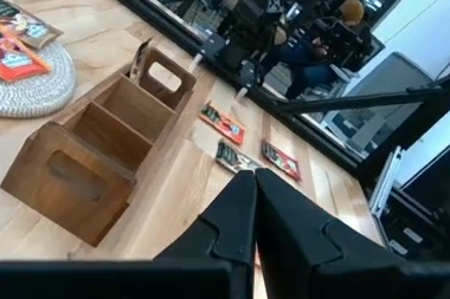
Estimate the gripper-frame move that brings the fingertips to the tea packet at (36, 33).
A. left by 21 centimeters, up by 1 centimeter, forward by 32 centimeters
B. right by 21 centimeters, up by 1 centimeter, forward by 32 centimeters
A.
